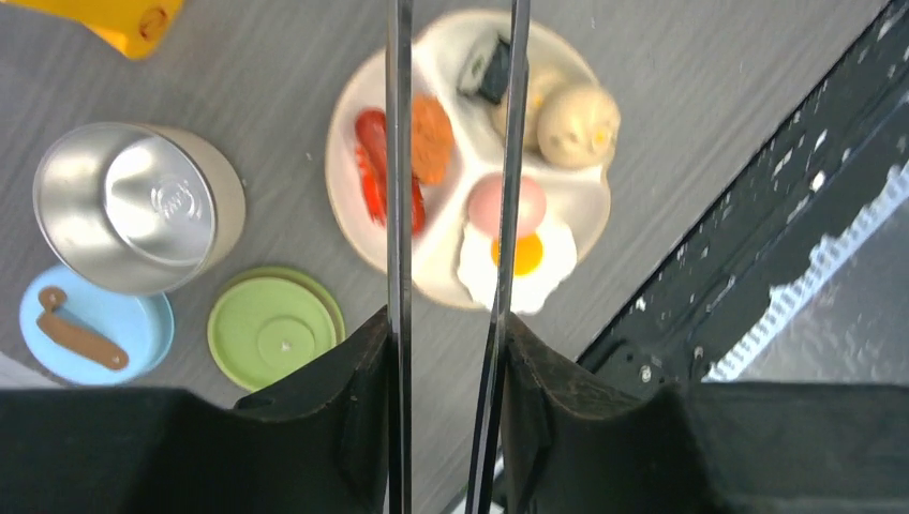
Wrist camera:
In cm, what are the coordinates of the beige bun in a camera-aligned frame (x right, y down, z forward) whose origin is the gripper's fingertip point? (8.3, -10.5, 14.6)
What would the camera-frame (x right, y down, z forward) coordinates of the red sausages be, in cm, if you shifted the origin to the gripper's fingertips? (-5.5, -8.7, 17.5)
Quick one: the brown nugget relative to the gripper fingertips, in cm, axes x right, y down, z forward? (-1.2, -10.0, 15.4)
